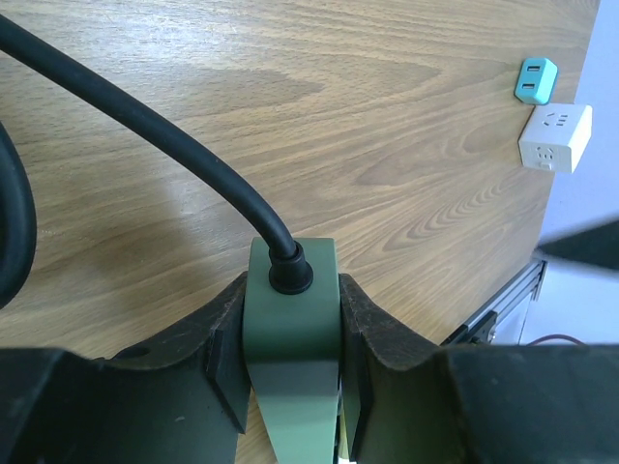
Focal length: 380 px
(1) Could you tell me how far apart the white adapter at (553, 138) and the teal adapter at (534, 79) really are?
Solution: 8 cm
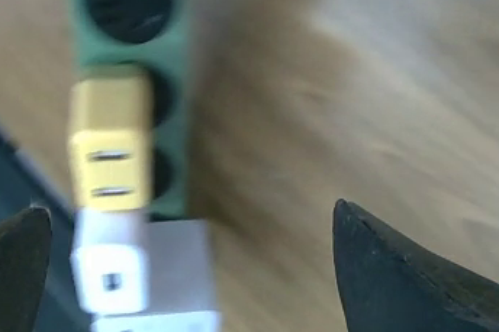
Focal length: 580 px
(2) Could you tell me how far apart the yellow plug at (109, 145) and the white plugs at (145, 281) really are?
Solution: 7 cm
